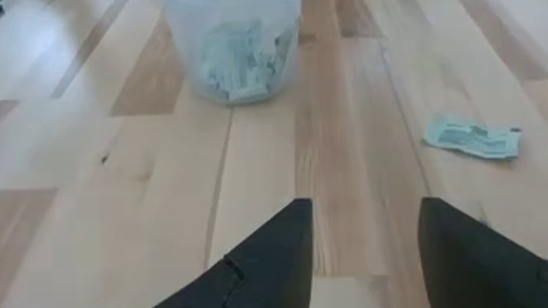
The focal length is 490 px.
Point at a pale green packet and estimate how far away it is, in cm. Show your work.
Pixel: (455, 135)
Edge pixels: (427, 131), (518, 147)
Span in the image = √((518 - 427)² + (147 - 131)²) = 92 px
Actual span ≈ 5.9 cm
Depth = focal length × actual span / span in the image = 490 × 5.9 / 92 = 31.4 cm
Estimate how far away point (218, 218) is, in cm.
27.1
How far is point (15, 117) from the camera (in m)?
0.351
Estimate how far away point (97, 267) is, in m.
0.244
